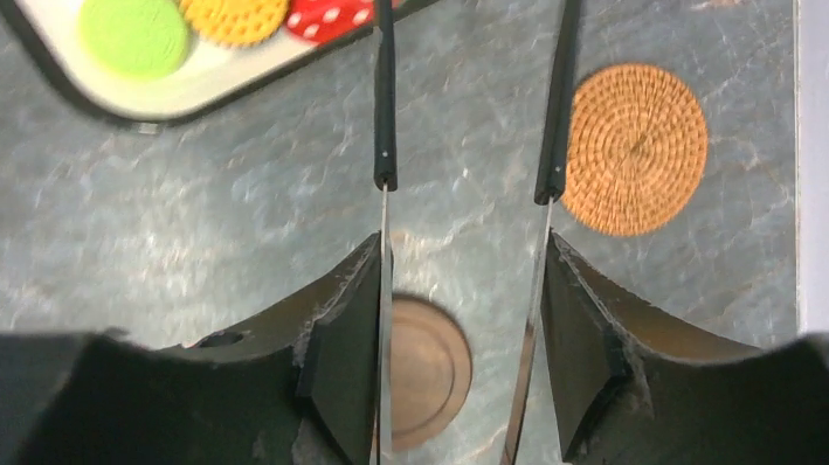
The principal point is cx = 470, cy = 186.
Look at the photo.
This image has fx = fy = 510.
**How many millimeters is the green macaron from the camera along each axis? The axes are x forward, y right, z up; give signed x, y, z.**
[224, -152, 74]

